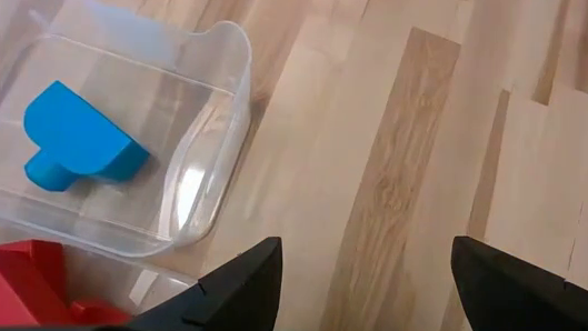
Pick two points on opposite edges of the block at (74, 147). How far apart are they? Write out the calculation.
Physical size ≈ 5.9 cm
Edges: (42, 188), (101, 115)
Size in pixels = √((101 - 42)² + (188 - 115)²) = 94 px
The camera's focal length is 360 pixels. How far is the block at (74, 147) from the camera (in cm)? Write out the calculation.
Depth = focal length · physical size / size in pixels = 360 · 5.9 / 94 = 22.6 cm
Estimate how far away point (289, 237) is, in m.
0.26
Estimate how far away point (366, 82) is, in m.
0.29
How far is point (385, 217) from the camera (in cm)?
27.3
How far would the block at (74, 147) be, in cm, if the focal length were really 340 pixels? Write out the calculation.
Depth = focal length · physical size / size in pixels = 340 · 5.9 / 94 = 21.3 cm
